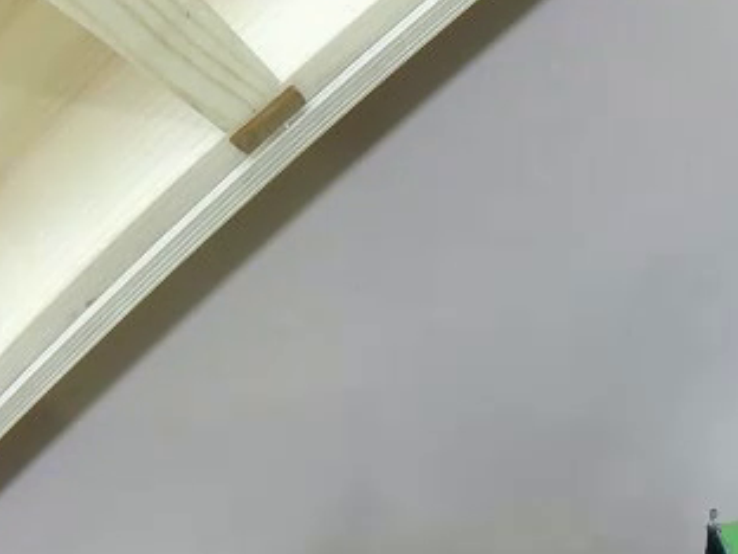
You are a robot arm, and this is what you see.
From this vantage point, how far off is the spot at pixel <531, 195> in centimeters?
About 24.9 cm
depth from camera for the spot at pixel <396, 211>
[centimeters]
About 25.7 cm
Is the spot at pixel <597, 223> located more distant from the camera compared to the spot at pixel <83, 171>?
Yes
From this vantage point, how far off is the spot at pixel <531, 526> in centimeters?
About 23.4 cm
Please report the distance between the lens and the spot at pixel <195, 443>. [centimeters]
About 26.3 cm
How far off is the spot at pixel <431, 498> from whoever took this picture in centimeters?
About 24.3 cm
